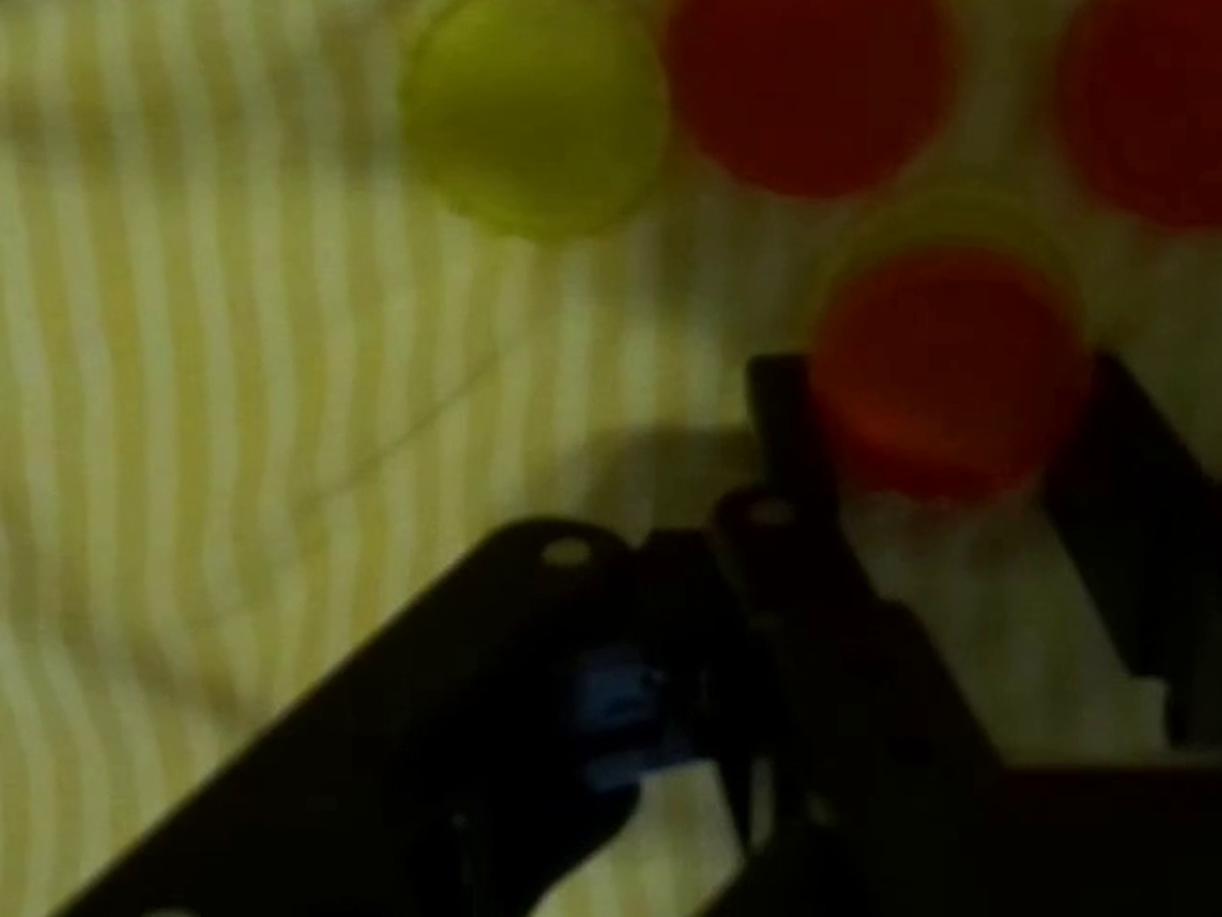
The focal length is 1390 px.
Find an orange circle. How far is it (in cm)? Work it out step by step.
Location: (952, 370)
Edges: (809, 368), (1092, 368)
Size in pixels = 1092 - 809 = 283 px
Real size: about 3.0 cm
Distance = focal length * real size / size in pixels = 1390 * 3.0 / 283 = 14.7 cm
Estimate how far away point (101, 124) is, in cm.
16.9
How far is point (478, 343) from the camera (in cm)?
17.1
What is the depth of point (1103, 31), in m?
0.15
